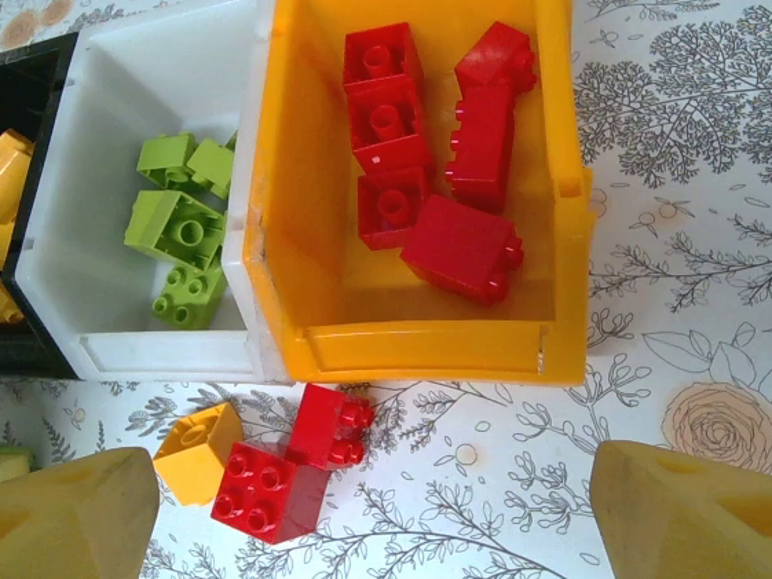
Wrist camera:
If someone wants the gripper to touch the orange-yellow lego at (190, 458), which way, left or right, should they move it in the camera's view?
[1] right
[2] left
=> [2] left
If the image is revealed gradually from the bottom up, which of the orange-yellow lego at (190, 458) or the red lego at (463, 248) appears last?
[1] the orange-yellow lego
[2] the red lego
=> [2] the red lego
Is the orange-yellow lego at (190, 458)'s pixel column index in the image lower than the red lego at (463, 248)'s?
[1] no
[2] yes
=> [2] yes
